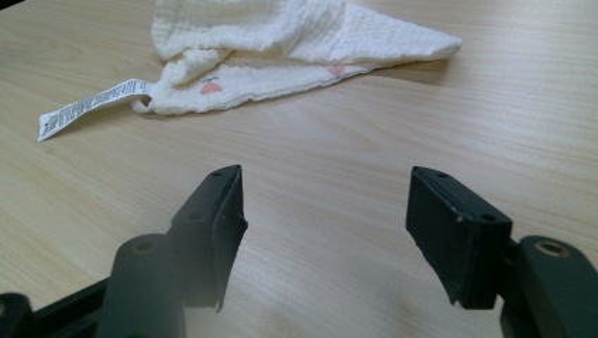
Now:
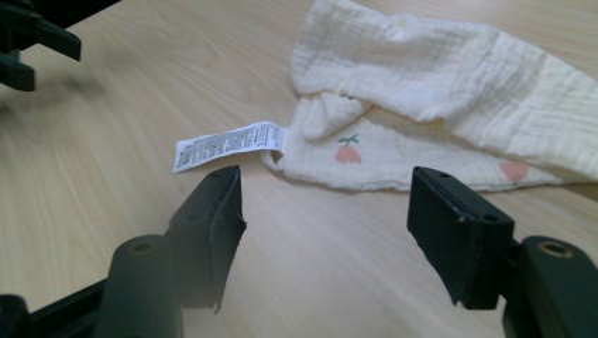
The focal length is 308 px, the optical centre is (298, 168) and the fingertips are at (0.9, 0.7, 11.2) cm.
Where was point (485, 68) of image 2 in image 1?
[304, 9]
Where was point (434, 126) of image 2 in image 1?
[277, 58]
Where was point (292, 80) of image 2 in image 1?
[156, 52]
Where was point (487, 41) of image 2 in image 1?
out of view
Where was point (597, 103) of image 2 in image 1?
[378, 22]
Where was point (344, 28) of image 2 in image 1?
out of view
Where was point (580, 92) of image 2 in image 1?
[368, 18]
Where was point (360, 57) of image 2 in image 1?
[212, 22]
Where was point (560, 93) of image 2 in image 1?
[357, 21]
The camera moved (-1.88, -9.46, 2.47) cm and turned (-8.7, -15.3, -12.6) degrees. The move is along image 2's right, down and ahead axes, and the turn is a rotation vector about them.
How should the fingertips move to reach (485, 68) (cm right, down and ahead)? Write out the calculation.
Same point in image 1: (304, 9)
Lens distortion: small
Corrected for the turn = (304, 9) rotated by (8.7, 15.3, 12.6) degrees = (440, -52)
Parallax in y = -52 - 68 = -120 px
Pixels from centre = -52 - 168 = -220 px
Depth = (focal length · move down - pixels from centre · move ahead) / parallax = (308 · (-9.46) - (-220) · 2.47) / (-120) = (-2913.68 - (-543.4)) / (-120) = -2370.28 / (-120) = 19.8 cm
Right of the camera ≈ 12.2 cm
Down from the camera ≈ -6.5 cm
Offset = (right, down, depth) - fingertips = (12.2, -6.5, 19.8) - (0.9, 0.7, 11.2) = (11.3, -7.2, 8.6) cm
If I closed now, would that point be between the fingertips? no
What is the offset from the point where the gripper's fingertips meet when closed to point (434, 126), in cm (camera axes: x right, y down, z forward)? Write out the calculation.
Same point in image 1: (277, 58)
Lens distortion: small
Corrected for the turn = (277, 58) rotated by (8.7, 15.3, 12.6) degrees = (394, 5)
Parallax in y = 5 - 126 = -121 px
Pixels from centre = 5 - 168 = -163 px
Depth = (focal length · move down - pixels from centre · move ahead) / parallax = (308 · (-9.46) - (-163) · 2.47) / (-121) = (-2913.68 - (-402.61)) / (-121) = -2511.07 / (-121) = 20.8 cm
Right of the camera = (x - centre x) · depth / focal length = (434 - 298) · 20.8 / 308 = 9.2 cm
Down from the camera = (y - centre y) · depth / focal length = (126 - 168) · 20.8 / 308 = -2.8 cm
Offset = (right, down, depth) - fingertips = (9.2, -2.8, 20.8) - (0.9, 0.7, 11.2) = (8.3, -3.5, 9.6) cm
If I closed now, would that point be between the fingertips? no
